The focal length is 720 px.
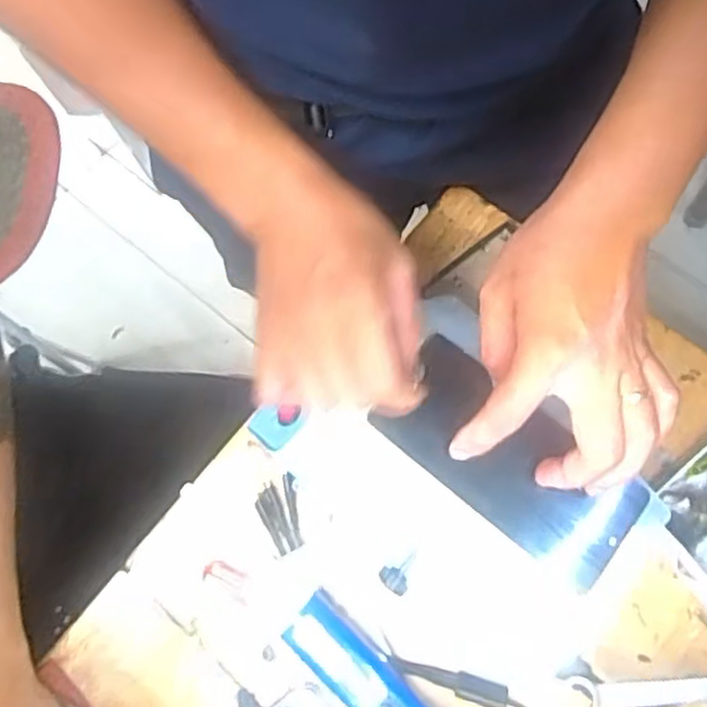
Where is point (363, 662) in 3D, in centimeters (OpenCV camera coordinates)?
(0.8, 19.5, 49.9)

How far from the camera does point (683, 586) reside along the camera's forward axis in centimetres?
51.9

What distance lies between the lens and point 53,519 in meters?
0.664

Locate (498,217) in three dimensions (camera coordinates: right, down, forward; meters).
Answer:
(0.124, -0.118, 0.598)

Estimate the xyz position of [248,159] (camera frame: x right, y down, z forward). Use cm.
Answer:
(-5.6, -10.7, 38.4)

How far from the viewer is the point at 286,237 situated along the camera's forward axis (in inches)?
15.18

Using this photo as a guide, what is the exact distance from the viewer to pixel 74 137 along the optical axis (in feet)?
4.746

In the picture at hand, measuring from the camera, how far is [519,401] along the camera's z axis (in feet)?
1.230

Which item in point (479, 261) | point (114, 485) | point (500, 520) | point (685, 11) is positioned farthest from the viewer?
point (114, 485)

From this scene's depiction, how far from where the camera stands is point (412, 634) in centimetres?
52.7

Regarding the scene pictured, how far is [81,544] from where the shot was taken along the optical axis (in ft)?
2.158

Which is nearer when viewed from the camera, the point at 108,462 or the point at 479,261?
the point at 479,261

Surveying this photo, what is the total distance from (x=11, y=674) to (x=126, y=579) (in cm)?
8.5

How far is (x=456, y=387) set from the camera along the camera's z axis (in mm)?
427

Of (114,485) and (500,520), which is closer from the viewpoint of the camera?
(500,520)

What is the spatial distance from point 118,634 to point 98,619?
0.018m

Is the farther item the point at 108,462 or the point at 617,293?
the point at 108,462

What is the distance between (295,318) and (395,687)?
0.263m

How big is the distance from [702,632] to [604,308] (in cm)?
28.1

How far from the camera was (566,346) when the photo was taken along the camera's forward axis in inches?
14.10

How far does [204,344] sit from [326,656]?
91.0 cm

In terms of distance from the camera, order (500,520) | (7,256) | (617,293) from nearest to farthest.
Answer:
(617,293), (500,520), (7,256)

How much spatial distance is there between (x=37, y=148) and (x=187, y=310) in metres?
0.470
